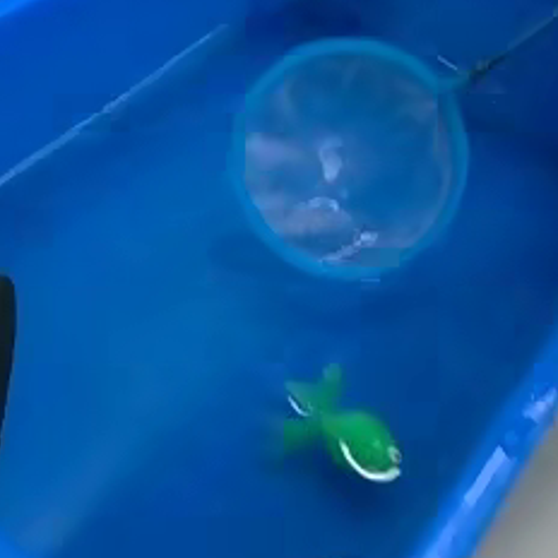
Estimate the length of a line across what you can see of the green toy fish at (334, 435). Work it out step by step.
Actual size ~ 3.5 cm
Edge pixels: (293, 383), (369, 479)
Size in the image = sqrt((369 - 293)**2 + (479 - 383)**2) = 122 px
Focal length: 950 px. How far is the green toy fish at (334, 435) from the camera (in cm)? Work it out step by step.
Depth = focal length * actual size / size in the image = 950 * 3.5 / 122 = 27.3 cm
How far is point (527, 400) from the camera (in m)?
0.213
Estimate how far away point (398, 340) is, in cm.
28.5
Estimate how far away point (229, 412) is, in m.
0.260
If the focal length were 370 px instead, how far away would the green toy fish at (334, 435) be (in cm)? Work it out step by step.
Depth = focal length * actual size / size in the image = 370 * 3.5 / 122 = 10.6 cm
